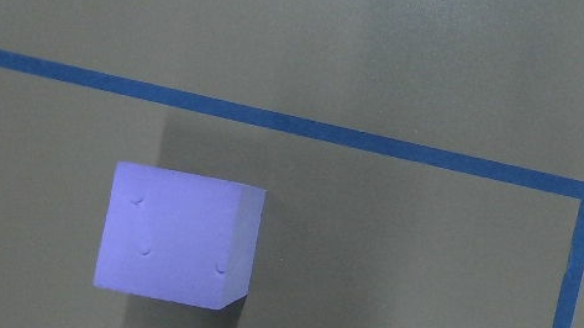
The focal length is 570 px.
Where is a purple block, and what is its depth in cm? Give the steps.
Pixel: (179, 237)
Edge pixels: (105, 223), (253, 251)
Size in the image = sqrt((253 - 105)**2 + (251 - 223)**2) = 151 px
Physical size ~ 7.6 cm
Depth = focal length * physical size / size in the image = 570 * 7.6 / 151 = 28.7 cm
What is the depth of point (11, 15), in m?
0.34
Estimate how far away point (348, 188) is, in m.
0.32
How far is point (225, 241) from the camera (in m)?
0.26
